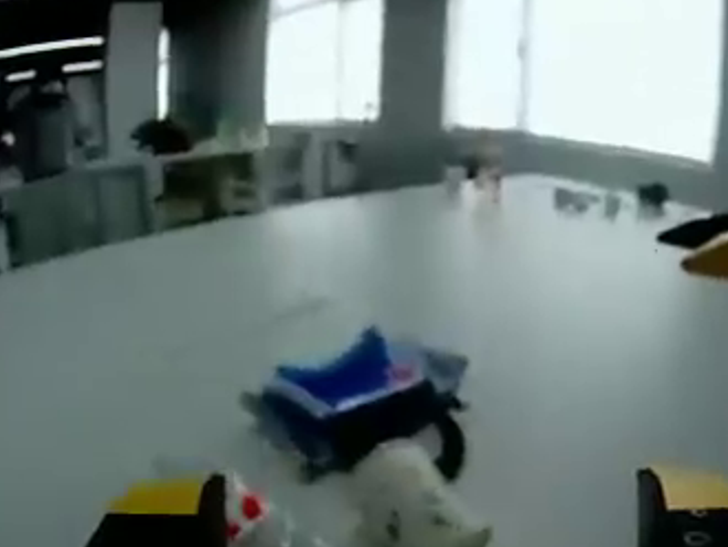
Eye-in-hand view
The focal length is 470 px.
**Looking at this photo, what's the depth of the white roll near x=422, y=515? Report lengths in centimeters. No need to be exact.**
About 25 centimeters

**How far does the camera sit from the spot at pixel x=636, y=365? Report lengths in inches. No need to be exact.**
About 20 inches

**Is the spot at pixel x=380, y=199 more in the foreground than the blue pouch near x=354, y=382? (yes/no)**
No

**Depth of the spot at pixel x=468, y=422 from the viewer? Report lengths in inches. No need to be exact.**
About 16 inches

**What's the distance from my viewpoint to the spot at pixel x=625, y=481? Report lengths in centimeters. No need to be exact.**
About 32 centimeters

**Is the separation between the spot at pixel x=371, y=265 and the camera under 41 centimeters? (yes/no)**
No

